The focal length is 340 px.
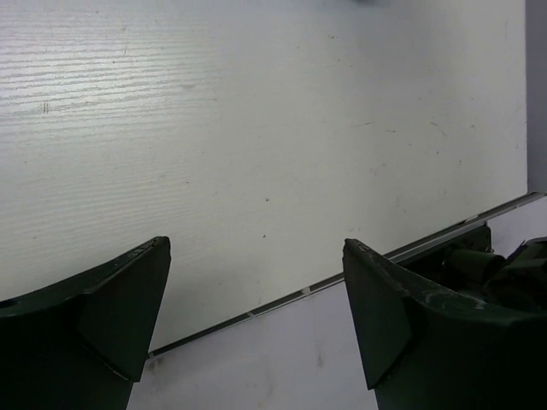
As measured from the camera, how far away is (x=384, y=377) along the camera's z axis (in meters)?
0.097

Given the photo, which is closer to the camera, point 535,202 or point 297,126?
point 297,126

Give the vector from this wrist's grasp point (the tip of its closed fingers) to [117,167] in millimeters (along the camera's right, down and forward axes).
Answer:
(-108, -47, 104)

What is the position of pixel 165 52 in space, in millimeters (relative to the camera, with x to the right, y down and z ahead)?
(-80, -122, 262)

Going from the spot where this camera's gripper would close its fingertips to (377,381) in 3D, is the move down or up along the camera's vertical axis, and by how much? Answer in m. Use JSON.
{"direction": "down", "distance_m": 0.037}

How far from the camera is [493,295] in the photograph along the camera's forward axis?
0.368 m

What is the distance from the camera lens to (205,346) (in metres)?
0.301

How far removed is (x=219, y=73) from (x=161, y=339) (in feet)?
0.758

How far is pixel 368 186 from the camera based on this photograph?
14.94 inches

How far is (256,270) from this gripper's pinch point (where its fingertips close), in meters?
0.176

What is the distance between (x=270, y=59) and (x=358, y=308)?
0.829 ft

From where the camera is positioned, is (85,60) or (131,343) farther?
(85,60)

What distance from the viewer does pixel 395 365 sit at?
88 mm

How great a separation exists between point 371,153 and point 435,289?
30.8 cm

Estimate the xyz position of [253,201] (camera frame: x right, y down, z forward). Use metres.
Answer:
(-0.013, -0.007, 0.311)

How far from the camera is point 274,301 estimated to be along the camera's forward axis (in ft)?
1.095

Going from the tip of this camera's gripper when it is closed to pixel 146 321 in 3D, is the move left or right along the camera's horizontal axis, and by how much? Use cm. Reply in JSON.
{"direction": "left", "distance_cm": 3.9}

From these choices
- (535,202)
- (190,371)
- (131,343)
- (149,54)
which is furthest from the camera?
(535,202)

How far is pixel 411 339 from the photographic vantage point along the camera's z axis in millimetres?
78

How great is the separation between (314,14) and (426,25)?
16.7 cm

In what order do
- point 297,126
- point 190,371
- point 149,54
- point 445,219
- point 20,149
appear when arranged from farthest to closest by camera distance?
point 445,219 > point 297,126 > point 190,371 > point 149,54 > point 20,149

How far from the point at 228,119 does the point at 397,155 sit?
21.7 centimetres

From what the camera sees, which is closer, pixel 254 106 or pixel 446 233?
pixel 254 106

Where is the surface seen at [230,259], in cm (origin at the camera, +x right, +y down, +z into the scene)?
(-3.3, 4.6, 30.6)

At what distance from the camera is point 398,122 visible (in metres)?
0.393

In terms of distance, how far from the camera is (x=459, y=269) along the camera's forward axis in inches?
16.65

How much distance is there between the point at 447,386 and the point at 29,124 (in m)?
0.269
